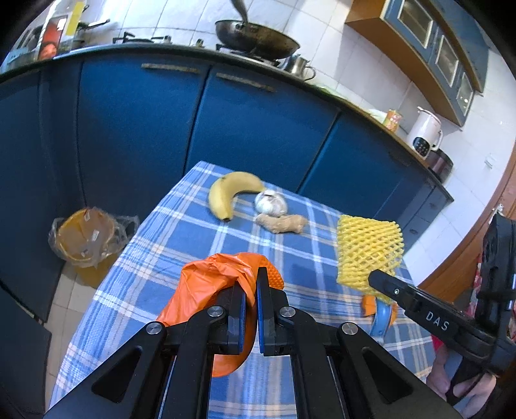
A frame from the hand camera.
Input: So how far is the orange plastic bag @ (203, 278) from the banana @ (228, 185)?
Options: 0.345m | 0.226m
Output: 0.226m
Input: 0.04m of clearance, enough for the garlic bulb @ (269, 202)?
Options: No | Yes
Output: No
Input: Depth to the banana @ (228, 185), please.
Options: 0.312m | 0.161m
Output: 0.312m
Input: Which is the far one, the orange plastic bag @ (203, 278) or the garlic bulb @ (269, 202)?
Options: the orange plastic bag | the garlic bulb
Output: the garlic bulb
